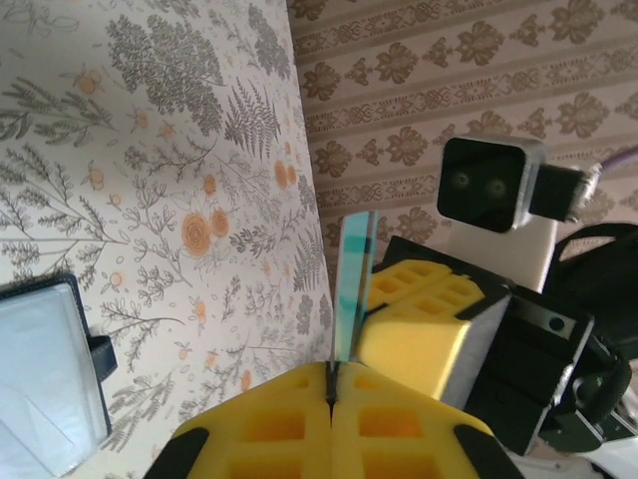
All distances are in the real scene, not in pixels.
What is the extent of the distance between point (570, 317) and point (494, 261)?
41mm

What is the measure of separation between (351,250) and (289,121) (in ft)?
1.692

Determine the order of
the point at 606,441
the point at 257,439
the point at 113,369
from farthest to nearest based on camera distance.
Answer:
the point at 606,441 > the point at 113,369 > the point at 257,439

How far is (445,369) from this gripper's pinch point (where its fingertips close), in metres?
0.059

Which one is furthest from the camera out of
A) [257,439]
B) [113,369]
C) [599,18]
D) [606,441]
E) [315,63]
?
[315,63]

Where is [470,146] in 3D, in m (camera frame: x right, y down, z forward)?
(0.069, -0.044, 0.180)

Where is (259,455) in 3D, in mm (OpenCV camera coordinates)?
(-9, 32, 58)

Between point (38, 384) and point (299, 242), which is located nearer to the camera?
point (38, 384)

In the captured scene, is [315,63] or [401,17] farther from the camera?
[315,63]

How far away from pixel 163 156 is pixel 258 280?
0.184m

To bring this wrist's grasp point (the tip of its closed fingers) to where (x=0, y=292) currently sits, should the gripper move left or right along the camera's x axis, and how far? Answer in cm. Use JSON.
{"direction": "left", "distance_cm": 16.3}

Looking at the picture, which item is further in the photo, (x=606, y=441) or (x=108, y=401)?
(x=606, y=441)

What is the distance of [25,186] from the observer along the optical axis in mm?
209

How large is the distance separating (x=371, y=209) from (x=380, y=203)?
0.020 meters

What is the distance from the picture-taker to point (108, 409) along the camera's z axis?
244 mm

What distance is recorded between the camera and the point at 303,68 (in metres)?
0.714

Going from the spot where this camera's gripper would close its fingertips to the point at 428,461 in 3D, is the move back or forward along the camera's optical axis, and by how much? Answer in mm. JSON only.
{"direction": "back", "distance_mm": 36}

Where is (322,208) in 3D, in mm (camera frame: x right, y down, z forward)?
(0, -61, 743)

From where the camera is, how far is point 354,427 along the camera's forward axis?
0.064 m

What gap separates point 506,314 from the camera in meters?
0.180

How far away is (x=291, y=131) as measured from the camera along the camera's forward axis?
0.595 m

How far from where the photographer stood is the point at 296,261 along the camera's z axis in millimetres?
560

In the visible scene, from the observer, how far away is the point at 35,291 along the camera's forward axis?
0.661 feet

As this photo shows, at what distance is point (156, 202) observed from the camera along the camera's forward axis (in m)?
0.304

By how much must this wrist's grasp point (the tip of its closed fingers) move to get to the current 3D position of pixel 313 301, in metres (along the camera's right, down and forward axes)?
(-0.016, 0.062, 0.517)

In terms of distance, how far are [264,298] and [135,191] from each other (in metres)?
0.215

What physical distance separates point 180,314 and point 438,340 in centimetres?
24.2
